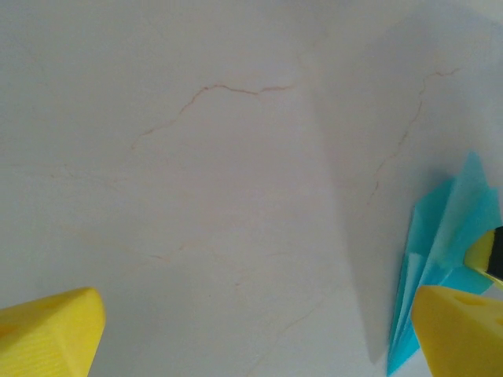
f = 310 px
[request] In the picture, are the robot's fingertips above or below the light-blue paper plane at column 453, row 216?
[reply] The robot's fingertips appear below the light-blue paper plane at column 453, row 216 in the picture.
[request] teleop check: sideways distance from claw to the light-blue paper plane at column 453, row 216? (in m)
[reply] I'd say 0.180 meters right.
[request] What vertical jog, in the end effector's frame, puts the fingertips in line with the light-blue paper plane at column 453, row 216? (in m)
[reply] Go 0.072 meters down.
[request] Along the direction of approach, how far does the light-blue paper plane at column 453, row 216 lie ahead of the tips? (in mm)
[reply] It's 173 millimeters.
